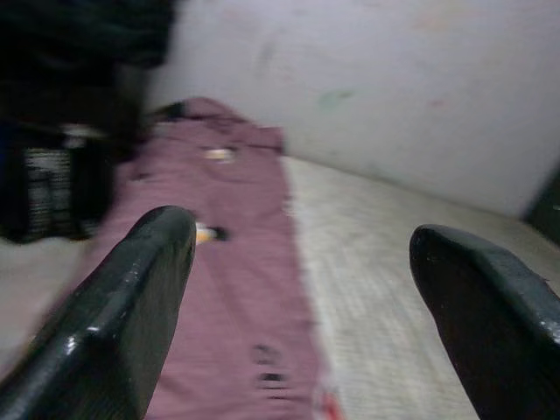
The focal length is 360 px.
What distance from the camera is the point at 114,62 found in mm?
966

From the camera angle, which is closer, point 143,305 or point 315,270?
point 143,305

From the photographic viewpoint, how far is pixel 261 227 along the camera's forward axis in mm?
862

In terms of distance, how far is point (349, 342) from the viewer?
2.173 feet

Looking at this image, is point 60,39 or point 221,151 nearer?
point 60,39

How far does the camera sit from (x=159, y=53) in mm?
1014

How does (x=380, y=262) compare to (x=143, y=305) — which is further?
(x=380, y=262)

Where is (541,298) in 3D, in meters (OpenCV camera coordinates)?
(0.046, 0.016, 0.063)

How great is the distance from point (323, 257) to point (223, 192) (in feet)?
1.056

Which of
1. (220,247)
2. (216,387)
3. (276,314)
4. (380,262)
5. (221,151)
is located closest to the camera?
(216,387)

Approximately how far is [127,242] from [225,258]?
671 mm

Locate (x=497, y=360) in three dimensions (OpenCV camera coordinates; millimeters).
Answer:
(40, 29, 66)

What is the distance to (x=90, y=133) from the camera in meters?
1.066

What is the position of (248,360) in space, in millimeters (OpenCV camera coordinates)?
(-52, 228, 528)

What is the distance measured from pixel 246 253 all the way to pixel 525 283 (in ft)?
2.336

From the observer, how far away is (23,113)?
98.9cm

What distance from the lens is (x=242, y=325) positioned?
58.7 centimetres

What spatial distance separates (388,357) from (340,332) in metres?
0.097

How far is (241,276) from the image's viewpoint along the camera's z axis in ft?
2.279

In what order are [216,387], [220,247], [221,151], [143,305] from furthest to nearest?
[221,151] → [220,247] → [216,387] → [143,305]

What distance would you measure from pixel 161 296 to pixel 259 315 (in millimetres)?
565

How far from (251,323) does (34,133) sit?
89.2 cm

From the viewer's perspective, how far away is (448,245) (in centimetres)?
8.4
